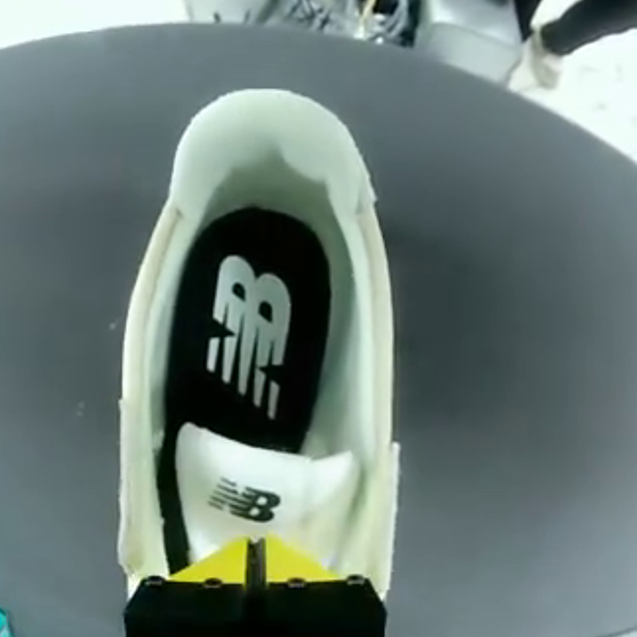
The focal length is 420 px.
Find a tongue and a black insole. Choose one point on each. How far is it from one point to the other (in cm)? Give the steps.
Tongue: pixel (239, 488), depth ≈ 12.9 cm
Black insole: pixel (247, 348), depth ≈ 15.7 cm
Gap across the image ≈ 4.6 cm
Depth gap = 15.7 - 12.9 = 2.8 cm
Straight-line distance = sqrt(gap across the image^2 + depth gap^2) = sqrt(4.6^2 + 2.8^2) = 5.4 cm
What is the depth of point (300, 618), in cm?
8.0
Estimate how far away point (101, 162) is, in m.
0.19
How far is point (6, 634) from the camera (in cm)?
21.6
